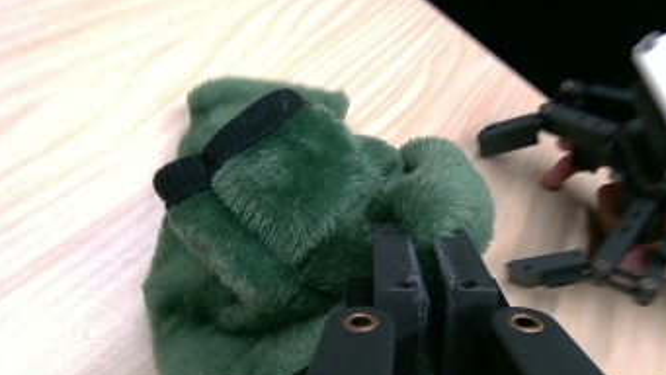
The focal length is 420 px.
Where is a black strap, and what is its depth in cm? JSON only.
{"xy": [229, 149], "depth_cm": 12.3}
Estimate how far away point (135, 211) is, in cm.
17.8
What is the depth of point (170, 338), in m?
0.15
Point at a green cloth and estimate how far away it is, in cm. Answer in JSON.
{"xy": [288, 217], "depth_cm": 12.2}
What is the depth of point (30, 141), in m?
0.17
